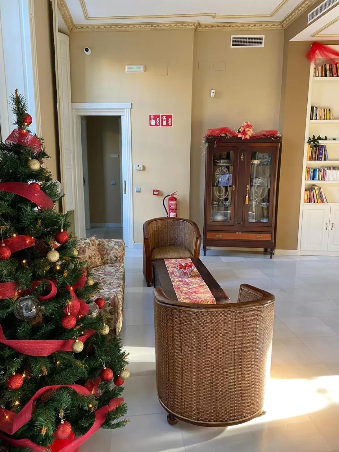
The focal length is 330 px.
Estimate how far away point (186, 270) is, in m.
3.09
